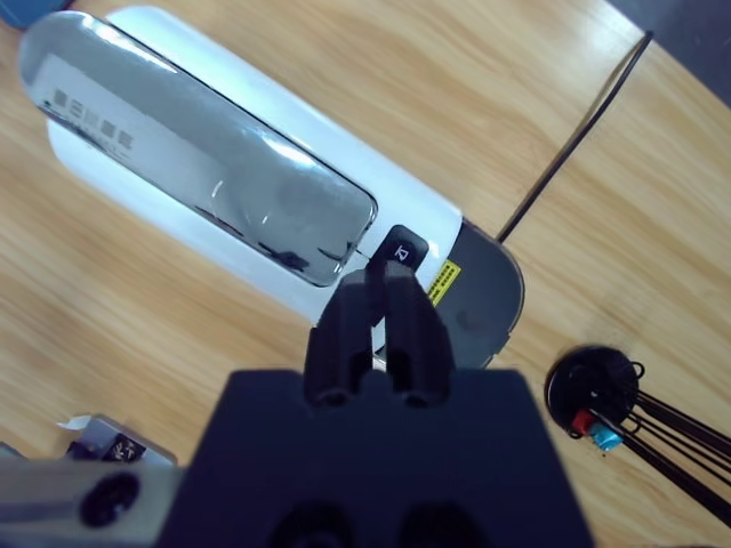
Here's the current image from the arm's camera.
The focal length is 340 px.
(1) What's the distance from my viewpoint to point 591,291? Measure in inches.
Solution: 15 inches
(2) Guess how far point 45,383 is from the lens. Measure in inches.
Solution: 15 inches
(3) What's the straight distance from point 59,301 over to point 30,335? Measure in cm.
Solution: 6 centimetres
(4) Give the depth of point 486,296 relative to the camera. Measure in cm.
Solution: 21 centimetres
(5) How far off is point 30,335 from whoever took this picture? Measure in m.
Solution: 0.37 metres
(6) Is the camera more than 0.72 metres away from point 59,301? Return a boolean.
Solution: false
